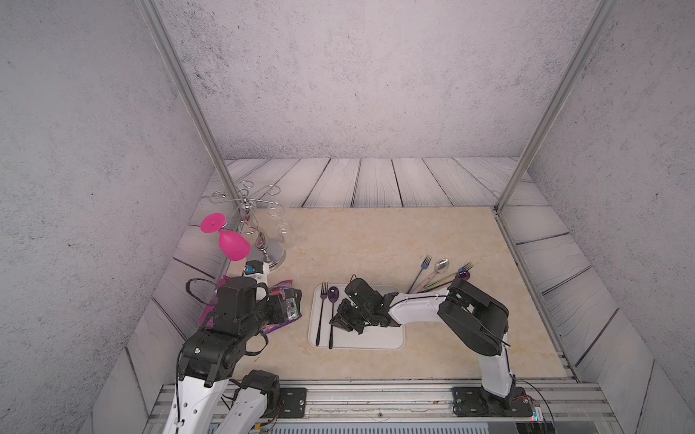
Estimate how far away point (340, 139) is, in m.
1.02
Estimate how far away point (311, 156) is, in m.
1.07
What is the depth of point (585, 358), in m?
0.82
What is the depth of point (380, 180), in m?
1.16
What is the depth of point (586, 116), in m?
0.81
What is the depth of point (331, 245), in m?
1.12
